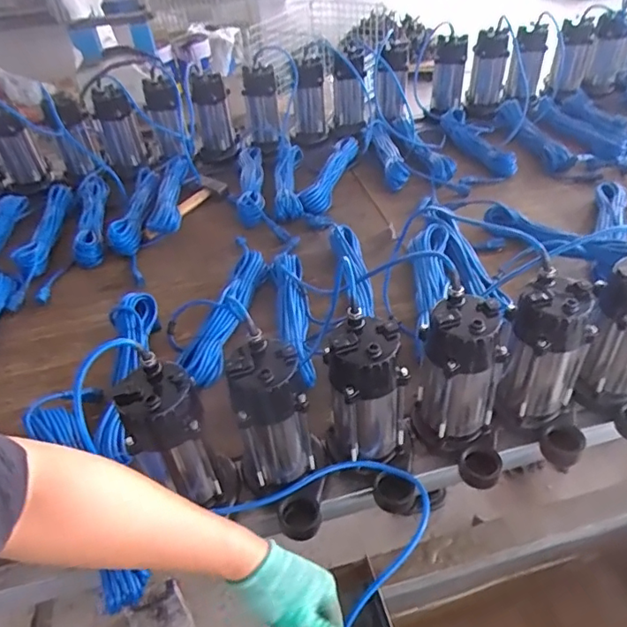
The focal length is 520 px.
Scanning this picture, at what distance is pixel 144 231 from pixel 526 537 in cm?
97.4

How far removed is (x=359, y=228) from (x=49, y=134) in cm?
77.7

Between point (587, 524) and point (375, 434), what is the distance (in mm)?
302

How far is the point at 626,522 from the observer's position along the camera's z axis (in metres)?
0.700

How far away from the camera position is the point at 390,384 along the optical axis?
0.625 meters

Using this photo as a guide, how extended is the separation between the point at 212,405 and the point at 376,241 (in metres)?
0.547

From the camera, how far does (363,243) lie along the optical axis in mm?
1175

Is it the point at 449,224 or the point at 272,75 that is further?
the point at 272,75

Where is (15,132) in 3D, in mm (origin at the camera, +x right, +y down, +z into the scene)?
(-708, -431, 1238)

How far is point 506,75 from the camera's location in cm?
149.8

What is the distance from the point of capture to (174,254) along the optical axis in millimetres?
1178

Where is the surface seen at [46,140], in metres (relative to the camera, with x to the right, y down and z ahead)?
(-0.648, -0.419, 1.265)

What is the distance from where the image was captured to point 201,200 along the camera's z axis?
1315 millimetres

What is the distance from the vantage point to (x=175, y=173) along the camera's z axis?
4.430ft

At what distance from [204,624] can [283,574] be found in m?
1.089

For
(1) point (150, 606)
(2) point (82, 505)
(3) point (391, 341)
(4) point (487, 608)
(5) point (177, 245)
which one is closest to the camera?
(2) point (82, 505)

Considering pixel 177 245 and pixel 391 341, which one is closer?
pixel 391 341

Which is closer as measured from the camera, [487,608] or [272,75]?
[487,608]

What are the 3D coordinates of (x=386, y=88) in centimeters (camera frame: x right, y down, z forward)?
(20.3, -62.5, 145.1)

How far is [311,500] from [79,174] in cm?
106.6

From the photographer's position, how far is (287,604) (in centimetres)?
50.9

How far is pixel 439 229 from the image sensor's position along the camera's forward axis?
1.066 m

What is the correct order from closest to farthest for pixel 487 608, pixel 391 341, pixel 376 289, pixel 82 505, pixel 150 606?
pixel 82 505, pixel 391 341, pixel 487 608, pixel 376 289, pixel 150 606
